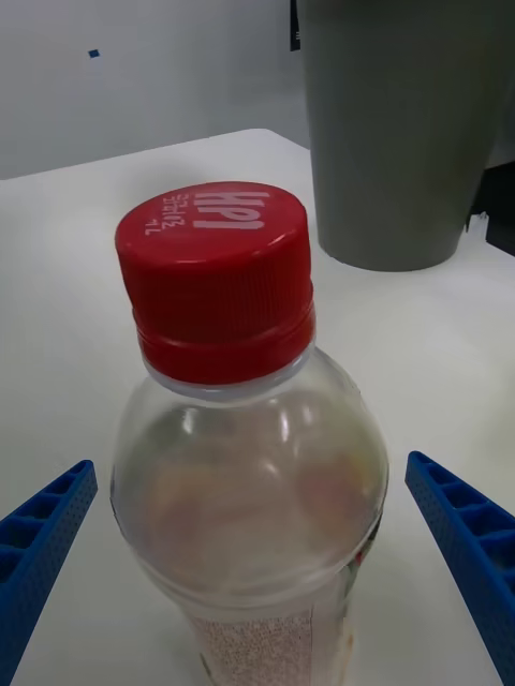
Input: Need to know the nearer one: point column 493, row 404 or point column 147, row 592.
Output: Point column 147, row 592.
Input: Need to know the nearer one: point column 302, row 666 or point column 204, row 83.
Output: Point column 302, row 666.
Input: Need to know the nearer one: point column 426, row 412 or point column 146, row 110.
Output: Point column 426, row 412.
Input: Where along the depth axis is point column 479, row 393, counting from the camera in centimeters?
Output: 30.4 cm.
